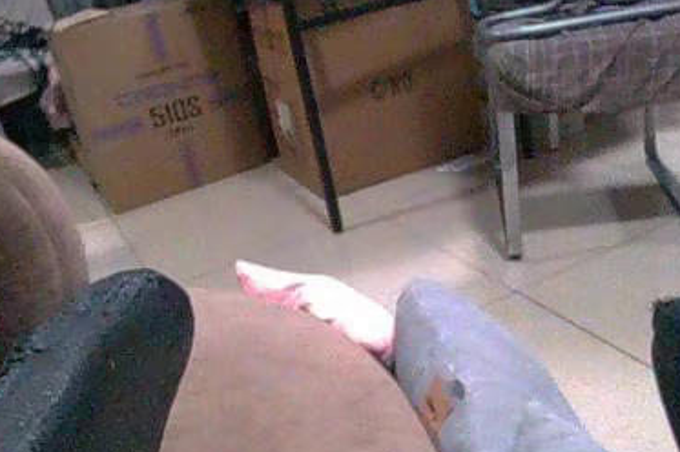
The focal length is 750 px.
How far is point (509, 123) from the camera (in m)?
1.314
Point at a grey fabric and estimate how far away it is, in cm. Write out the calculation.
Location: (611, 68)
Edge pixels: (606, 26), (621, 109)
Size in pixels = sqrt((621 - 606)^2 + (109 - 26)^2) = 84 px
Real size: about 14.0 cm
Distance from the camera = focal length * real size / size in pixels = 750 * 14.0 / 84 = 125.0 cm
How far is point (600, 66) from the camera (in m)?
1.239
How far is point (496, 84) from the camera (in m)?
1.287
